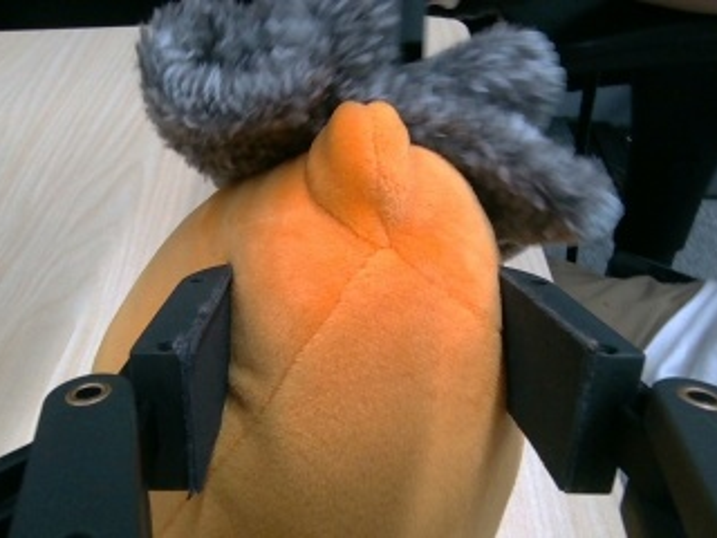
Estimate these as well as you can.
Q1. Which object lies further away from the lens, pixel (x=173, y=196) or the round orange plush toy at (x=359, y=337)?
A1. Pixel (x=173, y=196)

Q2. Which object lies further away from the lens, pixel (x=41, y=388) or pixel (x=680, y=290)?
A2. Pixel (x=680, y=290)

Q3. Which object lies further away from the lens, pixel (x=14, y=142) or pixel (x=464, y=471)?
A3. Pixel (x=14, y=142)

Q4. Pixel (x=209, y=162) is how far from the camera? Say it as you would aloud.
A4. Ten centimetres

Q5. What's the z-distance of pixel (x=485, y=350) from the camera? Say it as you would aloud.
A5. Nine centimetres

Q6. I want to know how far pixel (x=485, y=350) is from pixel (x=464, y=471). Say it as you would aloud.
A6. Two centimetres

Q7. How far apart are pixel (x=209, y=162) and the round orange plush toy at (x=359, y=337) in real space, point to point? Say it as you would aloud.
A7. Five centimetres

